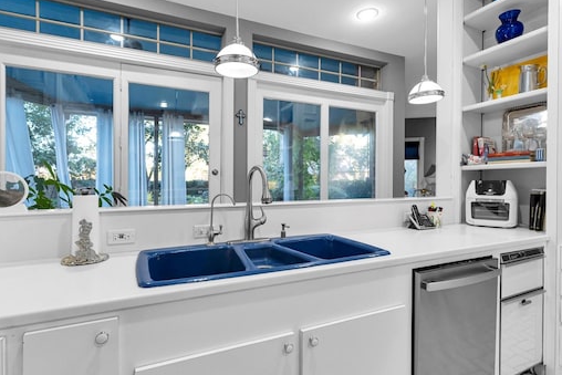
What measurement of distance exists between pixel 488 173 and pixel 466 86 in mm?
690

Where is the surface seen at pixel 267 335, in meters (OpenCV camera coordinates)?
(-0.05, 0.52, 1.09)

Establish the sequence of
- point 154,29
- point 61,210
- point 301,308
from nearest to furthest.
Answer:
1. point 301,308
2. point 61,210
3. point 154,29

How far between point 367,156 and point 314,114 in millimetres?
948

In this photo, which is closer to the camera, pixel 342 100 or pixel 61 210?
pixel 61 210

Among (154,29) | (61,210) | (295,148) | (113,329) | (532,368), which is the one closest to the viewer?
(113,329)

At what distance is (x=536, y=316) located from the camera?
1.78m

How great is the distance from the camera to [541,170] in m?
2.19

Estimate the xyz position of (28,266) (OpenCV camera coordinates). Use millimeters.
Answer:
(-1003, 313, 1245)

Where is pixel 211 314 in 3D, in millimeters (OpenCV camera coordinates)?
(-223, 412, 1008)

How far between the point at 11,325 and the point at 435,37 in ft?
13.4

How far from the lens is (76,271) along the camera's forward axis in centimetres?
117

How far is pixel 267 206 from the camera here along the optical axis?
1711 millimetres

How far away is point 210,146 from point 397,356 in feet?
8.15

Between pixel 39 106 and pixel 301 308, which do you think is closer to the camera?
pixel 301 308

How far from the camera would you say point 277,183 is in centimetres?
363

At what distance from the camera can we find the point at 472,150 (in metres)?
2.45

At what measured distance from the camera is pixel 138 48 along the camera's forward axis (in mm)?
2956

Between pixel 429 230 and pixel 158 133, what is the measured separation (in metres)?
2.48

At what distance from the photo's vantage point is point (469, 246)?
1.57m

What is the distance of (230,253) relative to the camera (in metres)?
1.54

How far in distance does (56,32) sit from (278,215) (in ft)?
8.29
